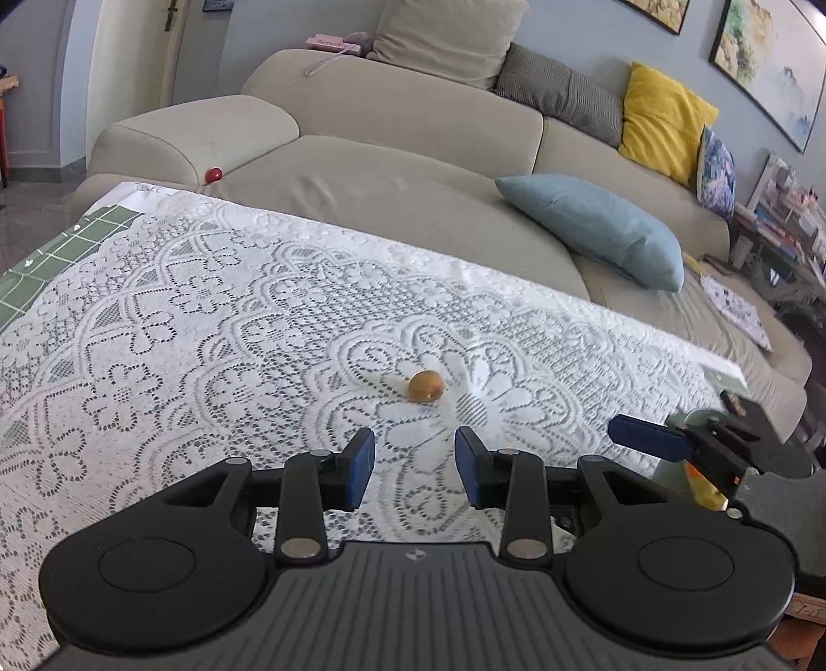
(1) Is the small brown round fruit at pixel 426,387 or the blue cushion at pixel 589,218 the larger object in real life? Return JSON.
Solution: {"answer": "blue cushion"}
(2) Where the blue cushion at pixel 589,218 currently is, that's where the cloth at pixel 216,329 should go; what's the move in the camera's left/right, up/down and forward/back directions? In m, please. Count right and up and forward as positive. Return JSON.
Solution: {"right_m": 0.524, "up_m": 0.245, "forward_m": 0.399}
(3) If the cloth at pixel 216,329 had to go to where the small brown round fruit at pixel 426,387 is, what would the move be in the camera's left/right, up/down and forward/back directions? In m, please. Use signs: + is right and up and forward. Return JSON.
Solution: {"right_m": 0.179, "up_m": -0.046, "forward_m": -0.006}
